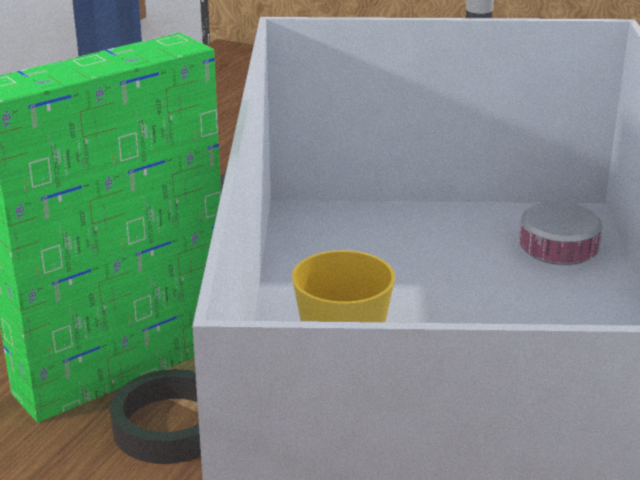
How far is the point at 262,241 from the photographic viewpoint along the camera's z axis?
1208 millimetres

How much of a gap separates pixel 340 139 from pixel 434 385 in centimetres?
60.4

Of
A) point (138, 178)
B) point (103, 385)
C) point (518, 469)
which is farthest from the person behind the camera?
point (103, 385)

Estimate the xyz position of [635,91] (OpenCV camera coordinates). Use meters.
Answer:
(0.327, -0.154, 1.192)

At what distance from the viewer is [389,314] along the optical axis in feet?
3.675

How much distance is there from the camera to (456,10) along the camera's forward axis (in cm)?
163.5

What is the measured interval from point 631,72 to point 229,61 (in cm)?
71.1

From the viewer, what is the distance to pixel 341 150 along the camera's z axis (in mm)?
1301

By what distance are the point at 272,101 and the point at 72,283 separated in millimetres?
410

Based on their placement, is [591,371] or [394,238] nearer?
[591,371]

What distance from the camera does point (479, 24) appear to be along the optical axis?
4.019ft

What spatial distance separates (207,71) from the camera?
944mm

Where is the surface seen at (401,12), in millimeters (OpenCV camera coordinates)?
(119, -331, 1673)

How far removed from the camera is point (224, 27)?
1814 mm

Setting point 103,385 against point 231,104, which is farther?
point 231,104

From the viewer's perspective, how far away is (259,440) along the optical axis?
753 mm

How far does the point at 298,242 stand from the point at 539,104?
1.006 ft
